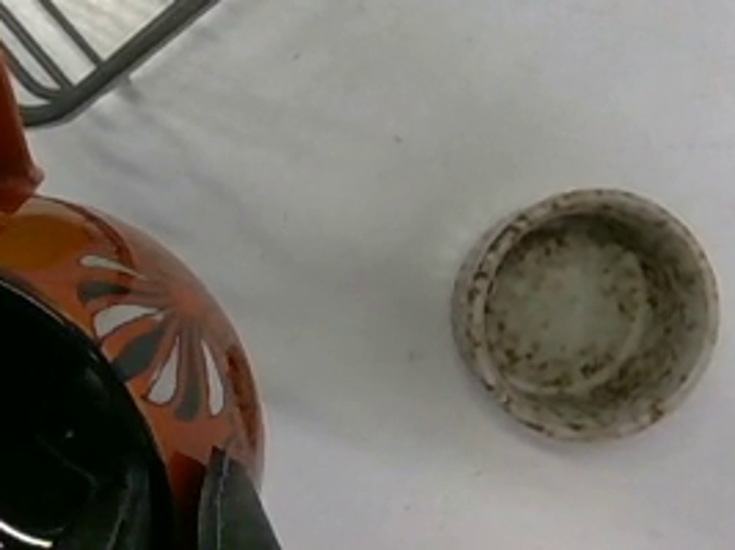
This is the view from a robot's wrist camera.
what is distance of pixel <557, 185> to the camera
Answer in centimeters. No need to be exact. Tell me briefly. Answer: From the lens, pixel <557, 185> is about 36 centimeters away.
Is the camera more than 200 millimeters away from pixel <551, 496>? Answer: yes
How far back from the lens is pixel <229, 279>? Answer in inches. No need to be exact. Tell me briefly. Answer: From the lens, pixel <229, 279> is about 13 inches away.
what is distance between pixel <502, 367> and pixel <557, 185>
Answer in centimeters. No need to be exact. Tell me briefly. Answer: The Euclidean distance from pixel <502, 367> to pixel <557, 185> measures 6 centimeters.
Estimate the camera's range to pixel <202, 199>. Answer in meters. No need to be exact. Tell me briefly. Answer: Looking through the camera, pixel <202, 199> is about 0.34 meters away.
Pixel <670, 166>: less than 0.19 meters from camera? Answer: no
